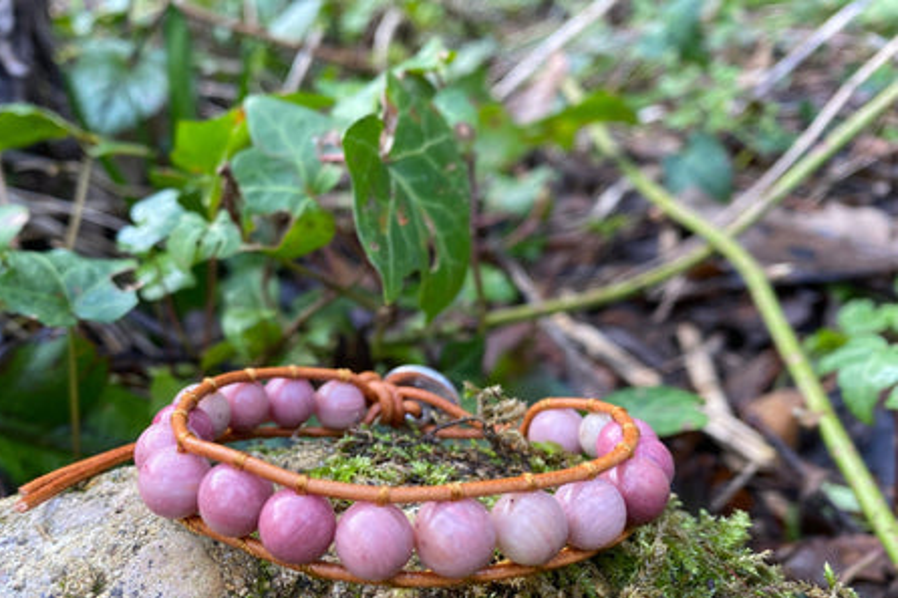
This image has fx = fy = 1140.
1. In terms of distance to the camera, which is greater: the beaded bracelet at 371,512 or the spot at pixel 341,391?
Looks like the spot at pixel 341,391.
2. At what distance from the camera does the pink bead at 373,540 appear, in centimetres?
Maybe 11.7 cm.
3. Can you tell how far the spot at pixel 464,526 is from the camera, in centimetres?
Somewhere near 11.8 cm.
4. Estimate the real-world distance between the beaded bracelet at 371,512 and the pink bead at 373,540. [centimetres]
~0.4 cm
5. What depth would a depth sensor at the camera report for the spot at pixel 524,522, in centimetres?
Its depth is about 11.8 cm.
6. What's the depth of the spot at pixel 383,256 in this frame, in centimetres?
Its depth is about 15.1 cm.
